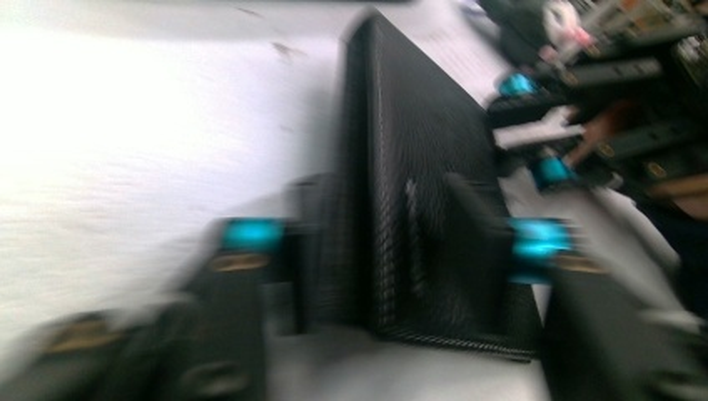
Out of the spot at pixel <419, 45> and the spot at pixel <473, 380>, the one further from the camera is the spot at pixel <419, 45>.
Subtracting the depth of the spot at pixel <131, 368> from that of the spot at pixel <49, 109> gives 4.1 centimetres.
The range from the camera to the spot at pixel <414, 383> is 10.9 centimetres.
